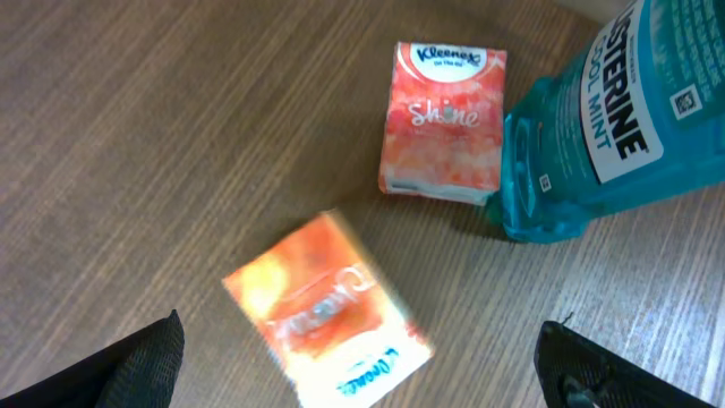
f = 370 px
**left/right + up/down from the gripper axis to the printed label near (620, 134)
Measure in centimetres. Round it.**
8 centimetres right, 5 centimetres up

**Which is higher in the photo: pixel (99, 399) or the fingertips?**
The fingertips

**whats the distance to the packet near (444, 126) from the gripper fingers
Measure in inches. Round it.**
Around 4 inches

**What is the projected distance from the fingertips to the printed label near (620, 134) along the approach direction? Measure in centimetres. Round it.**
Around 3 centimetres

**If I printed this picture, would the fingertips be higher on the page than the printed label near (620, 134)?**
No

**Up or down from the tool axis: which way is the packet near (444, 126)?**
Up

